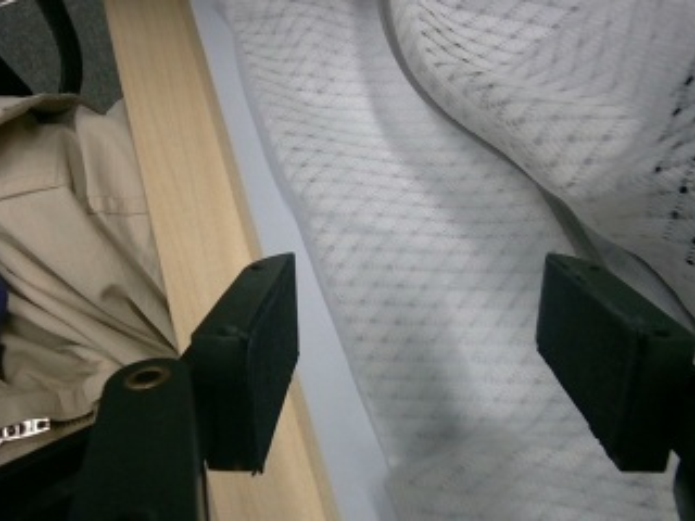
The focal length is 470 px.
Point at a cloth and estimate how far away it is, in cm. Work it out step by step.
Pixel: (40, 185)
Edges: (22, 98), (84, 418)
Apparent size = √((84 - 22)² + (418 - 98)²) = 326 px
Physical size ≈ 15.6 cm
Depth = focal length × physical size / apparent size = 470 × 15.6 / 326 = 22.5 cm
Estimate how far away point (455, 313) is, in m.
0.152
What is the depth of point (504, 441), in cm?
14.1
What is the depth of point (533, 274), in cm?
15.2
